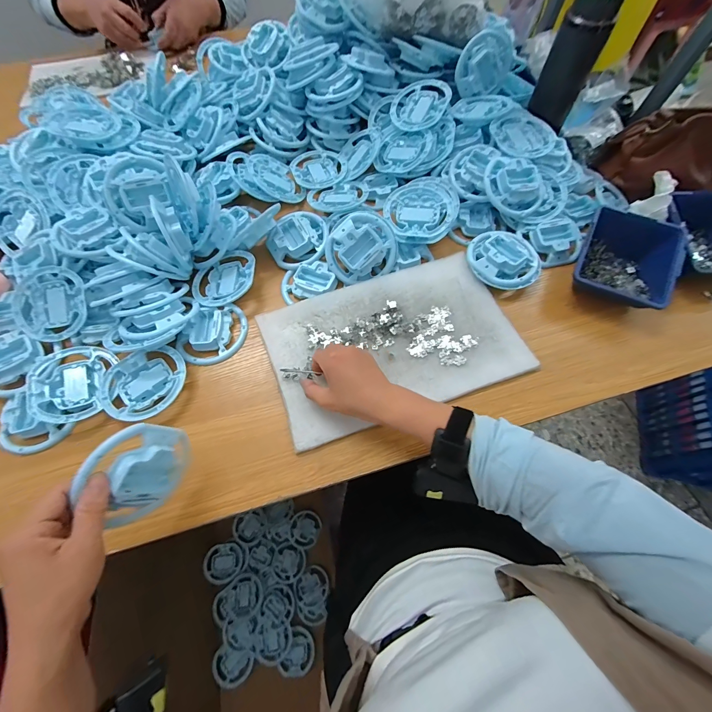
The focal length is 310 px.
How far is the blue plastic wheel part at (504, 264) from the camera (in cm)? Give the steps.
Edges: (466, 259), (540, 259)
Actual size ≈ 11.3 cm
Size in pixels = 540 − 466 = 74 px
Distance = focal length × actual size ÷ size in pixels = 310 × 11.3 ÷ 74 = 47.3 cm
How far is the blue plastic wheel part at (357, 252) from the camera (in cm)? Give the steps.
Edges: (361, 210), (361, 281)
Actual size ≈ 10.7 cm
Size in pixels = 281 − 210 = 71 px
Distance = focal length × actual size ÷ size in pixels = 310 × 10.7 ÷ 71 = 46.7 cm
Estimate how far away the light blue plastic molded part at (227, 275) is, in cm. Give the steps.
Edges: (192, 295), (255, 259)
Actual size ≈ 11.1 cm
Size in pixels = √((255 − 192)² + (295 − 259)²) = 73 px
Distance = focal length × actual size ÷ size in pixels = 310 × 11.1 ÷ 73 = 47.1 cm
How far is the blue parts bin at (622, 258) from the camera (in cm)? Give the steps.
Edges: (584, 241), (681, 273)
Actual size ≈ 15.1 cm
Size in pixels = √((681 − 584)² + (273 − 241)²) = 102 px
Distance = focal length × actual size ÷ size in pixels = 310 × 15.1 ÷ 102 = 45.9 cm
